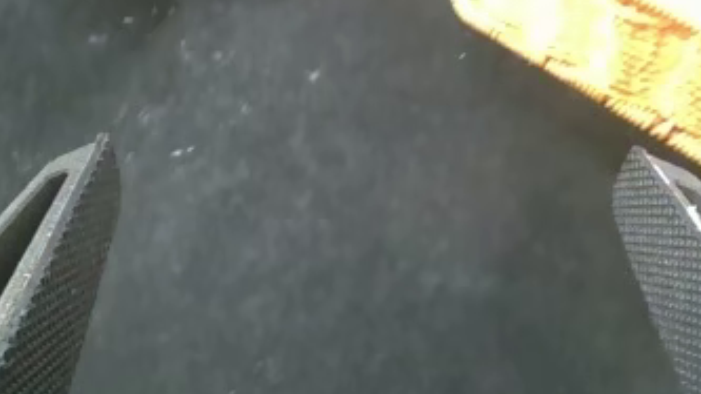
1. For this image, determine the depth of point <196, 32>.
14.2 inches
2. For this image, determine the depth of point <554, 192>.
11.3 inches
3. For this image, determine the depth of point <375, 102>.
12.7 inches
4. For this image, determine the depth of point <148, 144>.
12.8 inches
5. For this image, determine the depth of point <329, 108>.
12.7 inches
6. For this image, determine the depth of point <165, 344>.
10.7 inches
